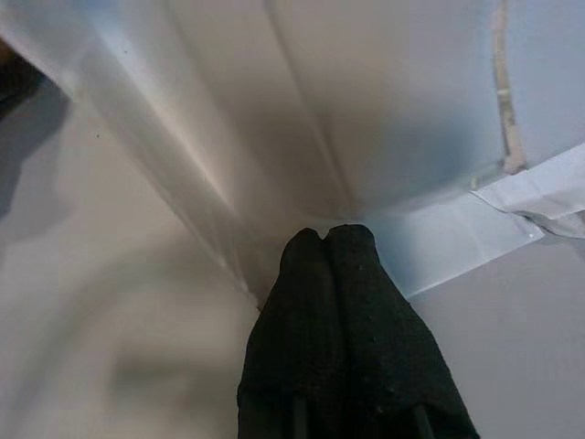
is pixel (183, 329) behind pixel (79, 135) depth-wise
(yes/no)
No.
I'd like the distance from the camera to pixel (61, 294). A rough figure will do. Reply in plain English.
Around 125 mm.
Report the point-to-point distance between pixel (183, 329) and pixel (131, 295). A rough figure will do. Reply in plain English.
Roughly 23 mm in a straight line.
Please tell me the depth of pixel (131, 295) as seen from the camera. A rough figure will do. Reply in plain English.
I'd estimate 117 mm.
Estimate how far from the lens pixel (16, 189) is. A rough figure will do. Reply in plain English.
Maybe 160 mm.
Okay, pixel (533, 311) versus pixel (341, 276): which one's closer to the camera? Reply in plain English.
pixel (341, 276)
